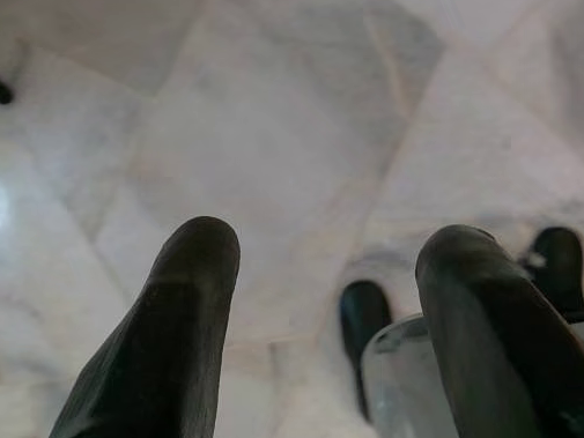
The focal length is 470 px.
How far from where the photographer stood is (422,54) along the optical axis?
0.64 metres

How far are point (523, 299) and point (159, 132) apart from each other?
0.63 meters

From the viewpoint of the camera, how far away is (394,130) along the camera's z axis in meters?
0.64

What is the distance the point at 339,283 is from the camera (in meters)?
0.64

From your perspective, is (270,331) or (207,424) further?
(270,331)

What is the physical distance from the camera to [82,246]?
2.122ft

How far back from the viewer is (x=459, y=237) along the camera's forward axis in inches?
3.80

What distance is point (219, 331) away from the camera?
8.5cm

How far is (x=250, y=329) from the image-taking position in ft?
2.10

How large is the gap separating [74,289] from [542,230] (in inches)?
25.56

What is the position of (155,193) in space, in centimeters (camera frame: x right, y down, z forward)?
(-18.8, -3.4, 64.5)

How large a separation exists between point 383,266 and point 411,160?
5.86 inches

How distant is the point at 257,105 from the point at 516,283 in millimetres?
594

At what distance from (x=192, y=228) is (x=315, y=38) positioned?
0.59 metres

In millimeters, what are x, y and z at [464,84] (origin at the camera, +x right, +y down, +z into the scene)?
(232, -180, 634)

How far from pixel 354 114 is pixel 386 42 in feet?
0.35

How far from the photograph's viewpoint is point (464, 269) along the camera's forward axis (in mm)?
84

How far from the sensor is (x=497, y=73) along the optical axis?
0.63 meters

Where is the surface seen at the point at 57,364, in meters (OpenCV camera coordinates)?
(-0.330, 0.205, 0.649)
